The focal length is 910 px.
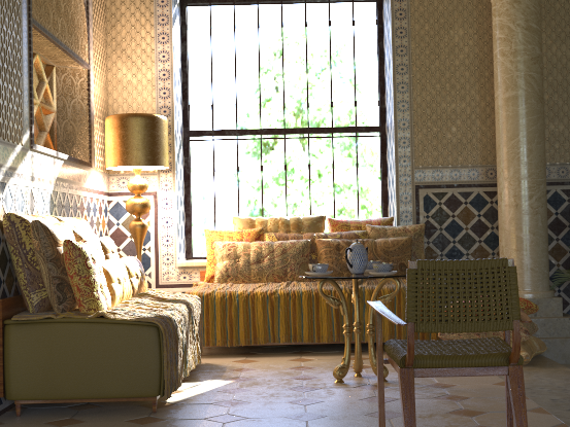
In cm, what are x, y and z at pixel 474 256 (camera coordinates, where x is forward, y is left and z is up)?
(1163, -242, -55)

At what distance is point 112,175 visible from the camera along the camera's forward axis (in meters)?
11.7

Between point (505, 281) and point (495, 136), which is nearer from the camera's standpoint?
point (505, 281)

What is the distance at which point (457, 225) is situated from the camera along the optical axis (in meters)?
11.6

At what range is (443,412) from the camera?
271 inches

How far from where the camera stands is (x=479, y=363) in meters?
5.36

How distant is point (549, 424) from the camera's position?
634 cm

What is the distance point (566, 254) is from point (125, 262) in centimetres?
585

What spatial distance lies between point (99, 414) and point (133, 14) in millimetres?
6182

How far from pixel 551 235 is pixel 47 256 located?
6.87 metres

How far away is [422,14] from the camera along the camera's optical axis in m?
11.7

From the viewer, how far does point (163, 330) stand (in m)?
6.99

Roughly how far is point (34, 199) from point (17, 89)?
3.41 feet

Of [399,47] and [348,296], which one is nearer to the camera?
[348,296]

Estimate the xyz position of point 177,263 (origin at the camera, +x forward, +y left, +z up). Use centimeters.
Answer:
(1159, 136, -64)

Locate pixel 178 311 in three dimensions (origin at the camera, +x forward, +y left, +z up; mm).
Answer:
(8064, 937, -864)

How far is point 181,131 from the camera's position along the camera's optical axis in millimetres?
12464

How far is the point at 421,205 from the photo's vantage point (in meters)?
11.6

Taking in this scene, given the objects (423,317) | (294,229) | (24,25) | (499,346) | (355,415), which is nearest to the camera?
(423,317)

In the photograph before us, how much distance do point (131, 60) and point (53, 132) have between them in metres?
2.07

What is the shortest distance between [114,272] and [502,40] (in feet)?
18.4

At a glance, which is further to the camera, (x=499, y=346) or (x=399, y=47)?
(x=399, y=47)

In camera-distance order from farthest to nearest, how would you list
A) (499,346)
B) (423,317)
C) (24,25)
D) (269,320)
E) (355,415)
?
(269,320) → (24,25) → (355,415) → (499,346) → (423,317)
